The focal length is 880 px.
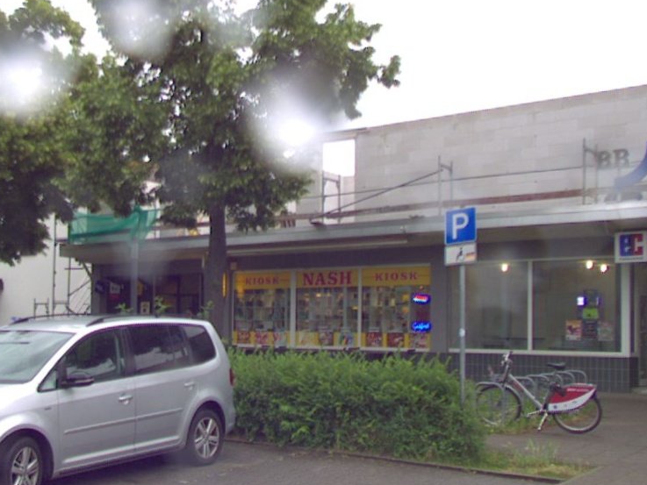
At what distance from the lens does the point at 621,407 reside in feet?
55.8

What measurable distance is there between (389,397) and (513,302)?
11475mm

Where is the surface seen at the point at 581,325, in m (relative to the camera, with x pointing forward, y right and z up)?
(20.17, 5.49, -1.80)

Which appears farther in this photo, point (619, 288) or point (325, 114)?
point (619, 288)

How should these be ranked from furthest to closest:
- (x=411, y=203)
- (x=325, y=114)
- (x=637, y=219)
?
1. (x=411, y=203)
2. (x=637, y=219)
3. (x=325, y=114)

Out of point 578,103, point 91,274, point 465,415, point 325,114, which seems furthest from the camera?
point 91,274

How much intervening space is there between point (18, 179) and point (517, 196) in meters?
12.6

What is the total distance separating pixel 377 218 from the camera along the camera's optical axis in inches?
882

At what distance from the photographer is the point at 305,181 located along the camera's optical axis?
1636 cm

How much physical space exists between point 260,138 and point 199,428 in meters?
7.34

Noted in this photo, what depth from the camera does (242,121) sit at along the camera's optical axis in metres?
17.0

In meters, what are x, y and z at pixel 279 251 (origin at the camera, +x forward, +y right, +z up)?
(22.66, -1.17, -0.23)

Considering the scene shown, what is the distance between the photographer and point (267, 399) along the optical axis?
1088 centimetres

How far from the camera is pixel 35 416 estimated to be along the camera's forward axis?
729 centimetres

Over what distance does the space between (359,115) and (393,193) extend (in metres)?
3.84

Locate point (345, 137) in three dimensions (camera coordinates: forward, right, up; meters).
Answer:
(22.96, 0.48, 2.59)

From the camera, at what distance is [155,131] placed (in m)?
15.7

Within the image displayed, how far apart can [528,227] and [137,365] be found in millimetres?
12853

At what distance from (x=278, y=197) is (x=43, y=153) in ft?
25.7

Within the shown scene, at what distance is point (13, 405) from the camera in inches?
281

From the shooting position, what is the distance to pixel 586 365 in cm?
1991

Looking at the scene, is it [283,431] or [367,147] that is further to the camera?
[367,147]

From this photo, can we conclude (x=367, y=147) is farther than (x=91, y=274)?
No
